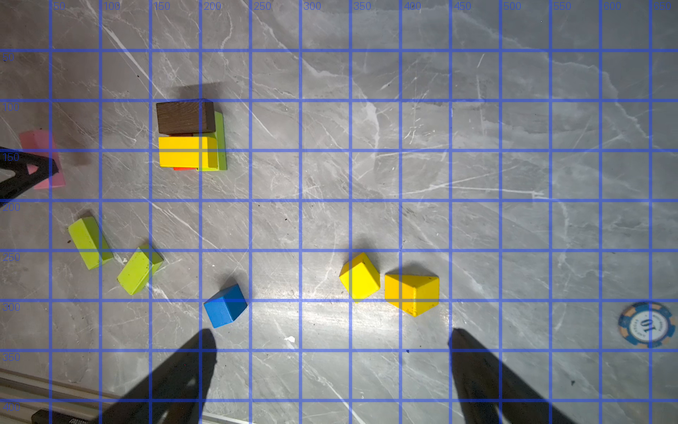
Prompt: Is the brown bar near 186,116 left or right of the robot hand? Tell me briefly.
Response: My answer: left.

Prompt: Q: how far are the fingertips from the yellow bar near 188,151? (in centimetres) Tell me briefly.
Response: About 24.1 cm from the yellow bar near 188,151.

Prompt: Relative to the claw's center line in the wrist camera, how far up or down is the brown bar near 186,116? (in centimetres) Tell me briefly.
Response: Just 5.4 cm up.

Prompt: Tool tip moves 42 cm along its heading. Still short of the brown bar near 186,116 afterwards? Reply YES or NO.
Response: NO.

